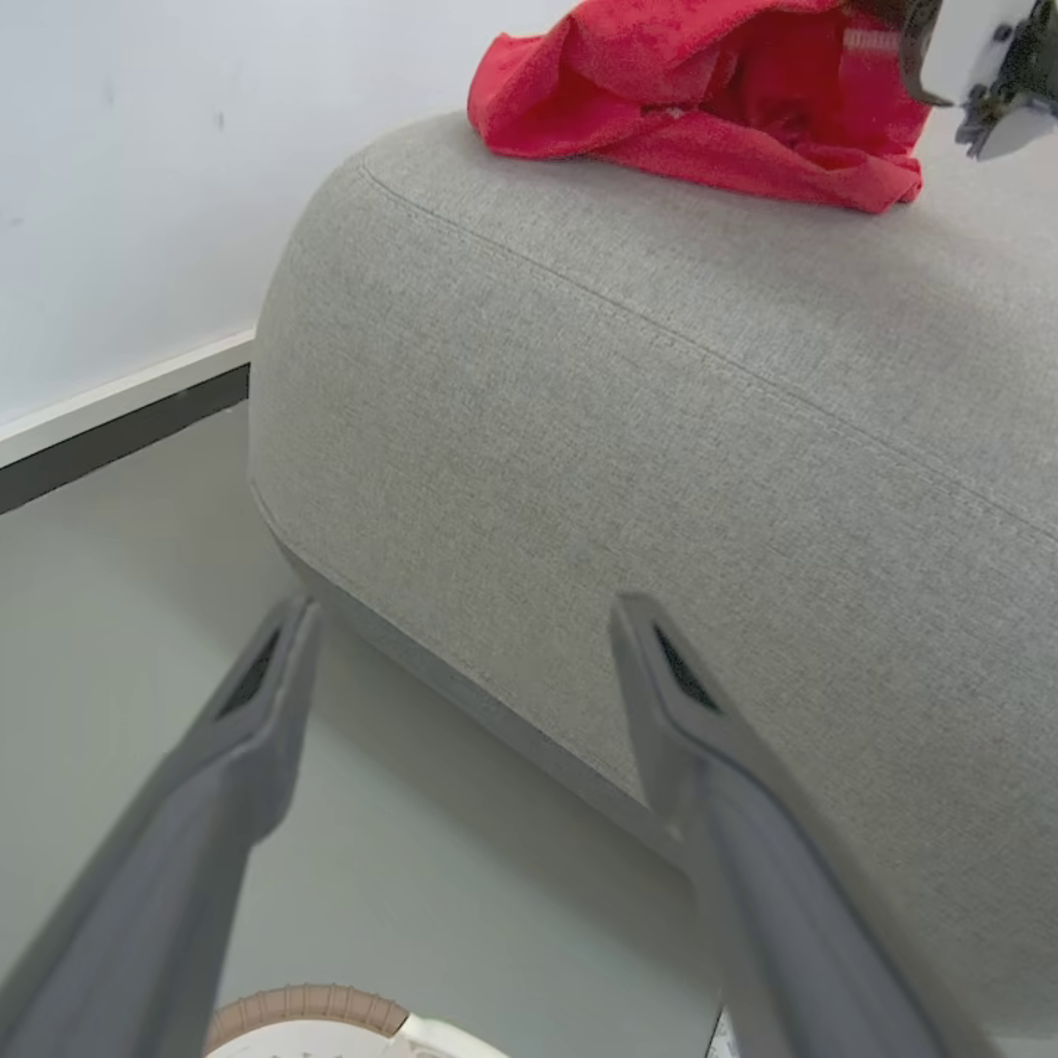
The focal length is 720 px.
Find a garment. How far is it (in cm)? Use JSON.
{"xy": [725, 93], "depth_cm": 30.2}
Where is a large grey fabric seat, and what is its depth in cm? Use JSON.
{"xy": [922, 435], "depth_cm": 26.6}
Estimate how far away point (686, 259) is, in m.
0.30
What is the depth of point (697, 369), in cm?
28.6
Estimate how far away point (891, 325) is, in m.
0.29
